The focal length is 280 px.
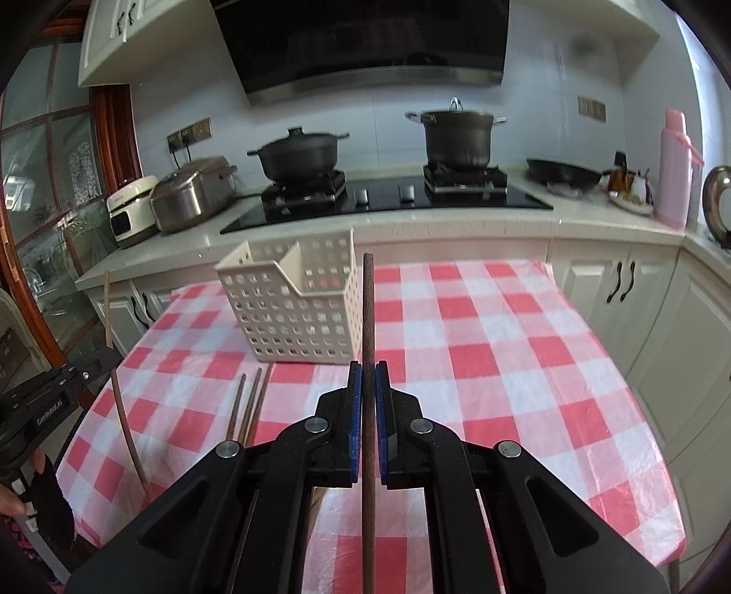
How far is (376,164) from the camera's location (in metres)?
0.983

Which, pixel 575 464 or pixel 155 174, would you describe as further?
pixel 155 174

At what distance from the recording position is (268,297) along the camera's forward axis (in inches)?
11.59

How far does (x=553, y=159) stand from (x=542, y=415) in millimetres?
1133

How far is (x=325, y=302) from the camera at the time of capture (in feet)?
0.951

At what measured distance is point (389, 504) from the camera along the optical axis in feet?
0.636

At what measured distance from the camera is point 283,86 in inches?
28.62

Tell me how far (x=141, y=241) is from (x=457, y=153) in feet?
3.698

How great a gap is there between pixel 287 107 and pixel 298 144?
1.404 ft

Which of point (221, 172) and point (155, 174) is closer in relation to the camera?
point (221, 172)

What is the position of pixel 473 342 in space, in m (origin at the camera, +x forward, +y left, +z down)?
(0.349, -0.138, 0.053)

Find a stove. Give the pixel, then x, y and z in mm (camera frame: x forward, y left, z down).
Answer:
(388, 201), at (616, -48, -229)

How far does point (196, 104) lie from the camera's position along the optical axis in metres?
0.817

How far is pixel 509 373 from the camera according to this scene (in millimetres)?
294

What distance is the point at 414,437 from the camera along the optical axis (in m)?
0.073

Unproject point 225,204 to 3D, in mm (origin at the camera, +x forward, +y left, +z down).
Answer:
(867, 502, -348)

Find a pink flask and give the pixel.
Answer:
(675, 169)

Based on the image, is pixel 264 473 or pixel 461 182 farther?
pixel 461 182

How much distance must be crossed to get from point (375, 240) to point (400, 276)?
8.3 centimetres
